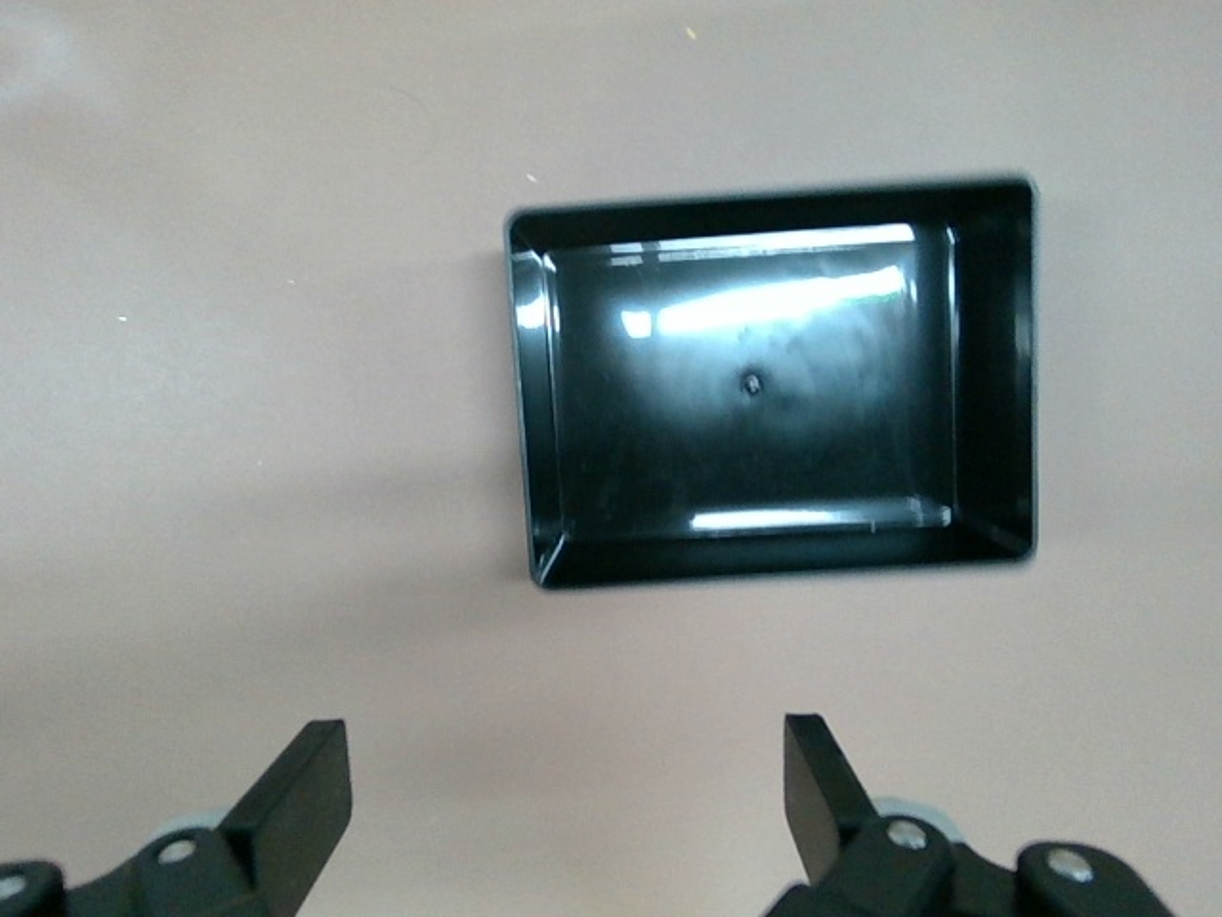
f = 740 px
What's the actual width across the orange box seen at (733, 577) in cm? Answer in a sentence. I don't see an orange box.
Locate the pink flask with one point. I can't spot any pink flask.
